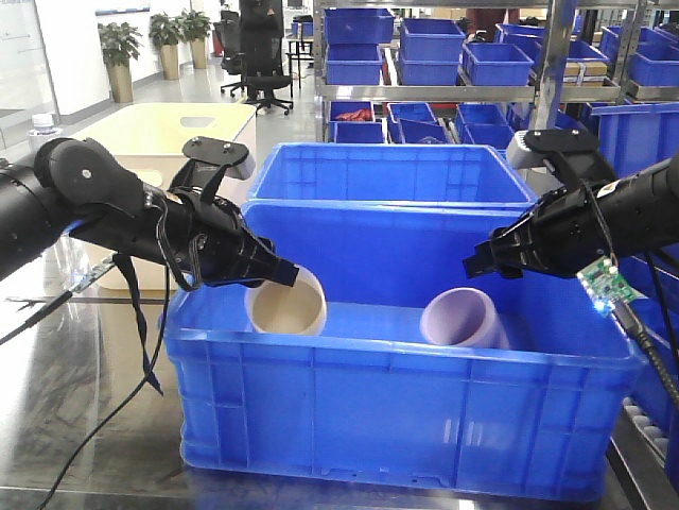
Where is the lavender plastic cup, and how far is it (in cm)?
(451, 313), 60.6 cm
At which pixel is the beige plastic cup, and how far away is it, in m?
(286, 309), 0.601 m
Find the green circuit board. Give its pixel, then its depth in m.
(602, 283), 0.366 m
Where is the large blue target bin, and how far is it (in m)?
(364, 404), 0.484 m
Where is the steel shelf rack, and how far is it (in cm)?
(561, 20), 91.2 cm
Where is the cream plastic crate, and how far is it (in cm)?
(150, 137), 108.3 cm
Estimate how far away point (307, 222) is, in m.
0.74
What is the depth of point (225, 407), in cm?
49.6
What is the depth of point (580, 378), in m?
0.44
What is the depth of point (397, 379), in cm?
46.8
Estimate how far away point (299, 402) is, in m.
0.49
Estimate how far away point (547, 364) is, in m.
0.43
